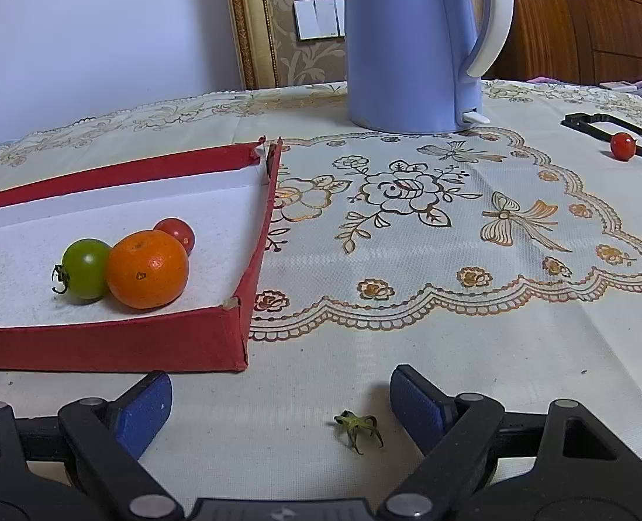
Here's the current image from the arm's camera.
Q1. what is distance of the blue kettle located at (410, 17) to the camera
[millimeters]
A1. 358

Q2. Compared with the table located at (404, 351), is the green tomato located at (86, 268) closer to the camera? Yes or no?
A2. No

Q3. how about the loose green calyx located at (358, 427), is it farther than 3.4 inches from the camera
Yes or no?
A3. Yes

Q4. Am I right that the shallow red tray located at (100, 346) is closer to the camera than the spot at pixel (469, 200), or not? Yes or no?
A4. Yes

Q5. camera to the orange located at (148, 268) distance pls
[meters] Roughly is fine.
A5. 0.20

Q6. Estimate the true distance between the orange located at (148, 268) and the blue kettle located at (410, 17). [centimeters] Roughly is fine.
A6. 33

